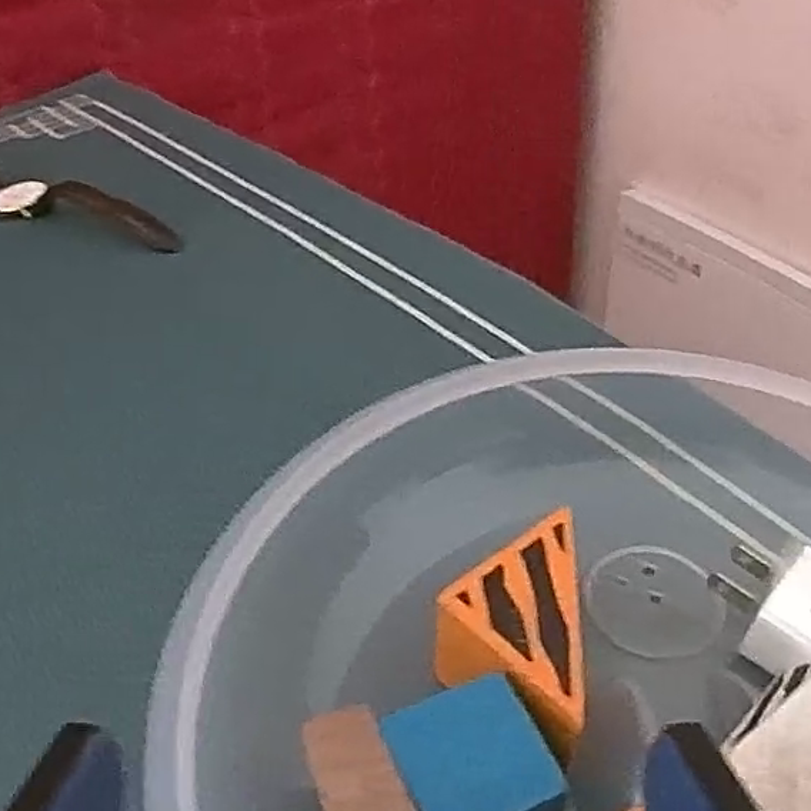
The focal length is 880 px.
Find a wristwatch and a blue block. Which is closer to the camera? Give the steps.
Wristwatch: pixel (7, 196), depth ≈ 38.5 cm
Blue block: pixel (474, 763), depth ≈ 15.9 cm
Comparison: 15.9 < 38.5
Closer to the camera: blue block
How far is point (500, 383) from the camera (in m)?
0.229
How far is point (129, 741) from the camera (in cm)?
19.3
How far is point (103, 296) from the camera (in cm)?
32.9
